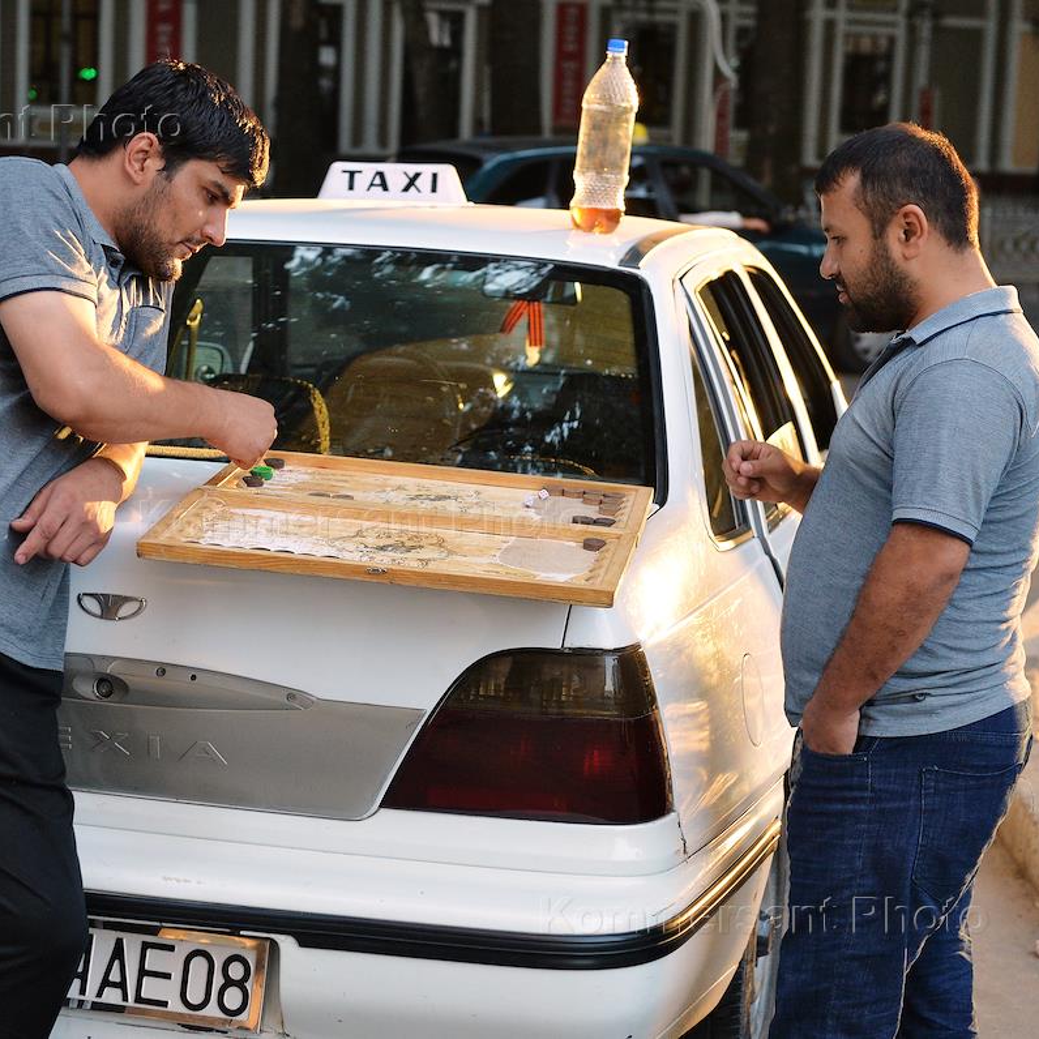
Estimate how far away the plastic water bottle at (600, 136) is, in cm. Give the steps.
Edges: (618, 38), (596, 233)
Real size ≈ 39.2 cm
Size in pixels = √((618 - 596)² + (233 - 38)²) = 196 px
Focal length ≈ 1860 px
Depth = focal length × real size / size in pixels = 1860 × 39.2 / 196 = 372.0 cm
